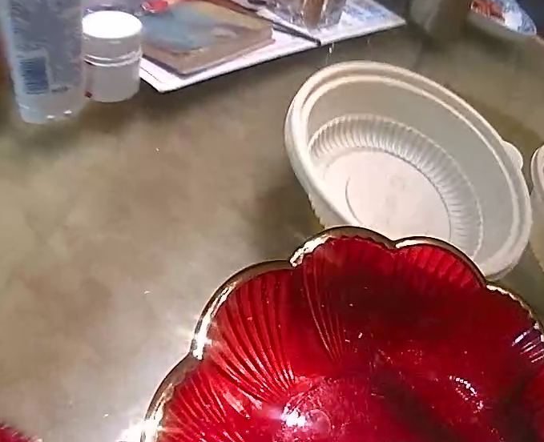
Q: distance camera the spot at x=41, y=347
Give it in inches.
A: Estimated at 8.5 in.
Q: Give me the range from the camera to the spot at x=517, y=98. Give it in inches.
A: Depth: 20.1 in.
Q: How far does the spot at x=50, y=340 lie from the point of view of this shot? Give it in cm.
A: The camera is 21.9 cm from the spot at x=50, y=340.
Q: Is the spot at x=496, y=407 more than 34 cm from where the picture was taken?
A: nope
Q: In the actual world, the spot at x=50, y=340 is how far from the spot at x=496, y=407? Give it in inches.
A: Estimated: 8.0 in.
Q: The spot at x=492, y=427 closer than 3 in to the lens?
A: nope
